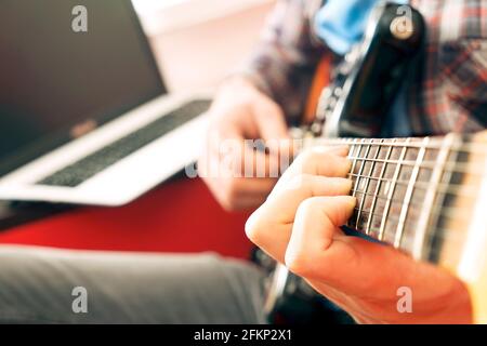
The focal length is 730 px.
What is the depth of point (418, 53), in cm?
67.8
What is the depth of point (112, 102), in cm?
102.6
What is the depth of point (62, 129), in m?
0.958
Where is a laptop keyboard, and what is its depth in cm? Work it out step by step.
Location: (126, 145)
Opposite edges: (39, 184), (210, 102)
Apparent size = √((210 − 39)² + (184 − 102)²) = 190 px
True size ≈ 24.0 cm
Distance = focal length × true size / apparent size = 730 × 24.0 / 190 = 92.2 cm
